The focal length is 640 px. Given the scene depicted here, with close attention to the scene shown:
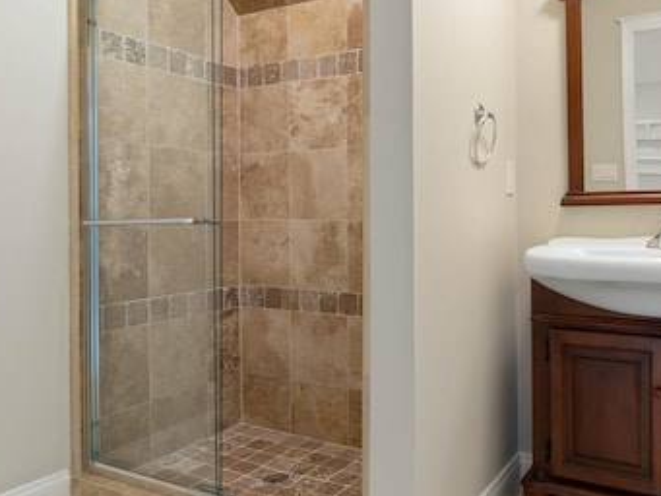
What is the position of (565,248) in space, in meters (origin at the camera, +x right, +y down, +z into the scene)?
(0.73, 0.00, 1.93)

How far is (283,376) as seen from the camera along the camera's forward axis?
9.78ft

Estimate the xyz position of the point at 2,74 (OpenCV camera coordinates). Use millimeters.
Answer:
(-1008, -541, 2025)

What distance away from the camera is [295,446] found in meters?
2.81

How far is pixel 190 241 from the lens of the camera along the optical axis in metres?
2.15

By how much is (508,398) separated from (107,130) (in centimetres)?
168

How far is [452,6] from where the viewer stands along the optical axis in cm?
170

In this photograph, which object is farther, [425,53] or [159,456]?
[159,456]

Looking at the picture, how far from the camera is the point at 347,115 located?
2.74 m

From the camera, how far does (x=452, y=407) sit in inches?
69.3

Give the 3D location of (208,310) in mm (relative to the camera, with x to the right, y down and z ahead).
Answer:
(-414, 213, 2250)

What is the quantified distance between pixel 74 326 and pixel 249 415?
1099 mm

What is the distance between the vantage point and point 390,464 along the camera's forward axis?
159cm

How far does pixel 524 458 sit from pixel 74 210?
71.9 inches

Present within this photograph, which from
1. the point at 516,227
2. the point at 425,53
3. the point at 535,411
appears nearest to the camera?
the point at 425,53

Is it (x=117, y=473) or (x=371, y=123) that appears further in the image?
(x=117, y=473)

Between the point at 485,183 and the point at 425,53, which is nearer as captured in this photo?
the point at 425,53

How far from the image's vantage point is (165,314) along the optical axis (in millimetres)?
2206

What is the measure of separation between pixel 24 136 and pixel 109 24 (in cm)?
48

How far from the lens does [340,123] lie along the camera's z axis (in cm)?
276

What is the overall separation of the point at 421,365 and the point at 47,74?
1555 millimetres

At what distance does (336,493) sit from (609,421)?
969 millimetres

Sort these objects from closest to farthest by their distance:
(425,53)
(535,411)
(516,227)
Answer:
(425,53) < (535,411) < (516,227)
